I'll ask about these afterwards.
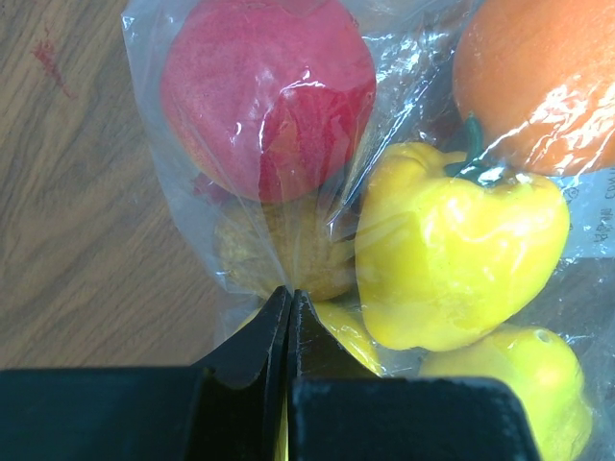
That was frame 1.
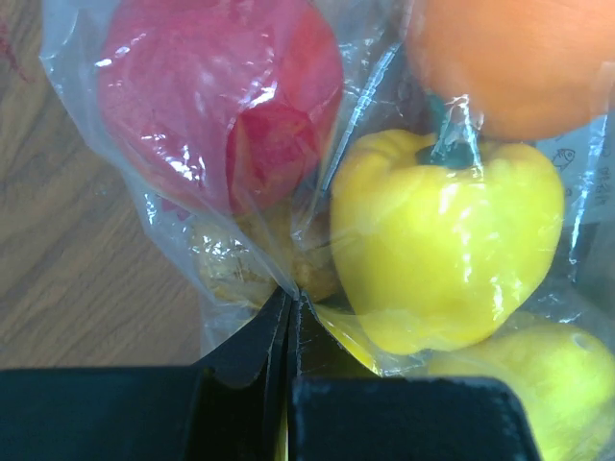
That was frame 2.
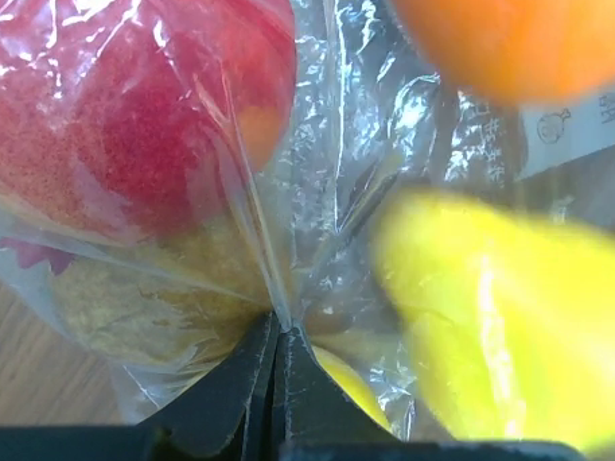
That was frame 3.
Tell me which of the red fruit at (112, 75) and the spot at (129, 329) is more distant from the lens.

the spot at (129, 329)

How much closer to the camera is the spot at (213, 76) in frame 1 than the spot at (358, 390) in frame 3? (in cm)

2.6 cm

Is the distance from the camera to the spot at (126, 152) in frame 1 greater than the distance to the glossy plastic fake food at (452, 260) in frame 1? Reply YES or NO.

YES

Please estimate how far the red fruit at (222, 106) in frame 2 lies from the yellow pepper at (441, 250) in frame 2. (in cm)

about 8.1 cm

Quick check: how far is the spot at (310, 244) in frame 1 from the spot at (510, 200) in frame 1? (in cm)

about 7.4 cm

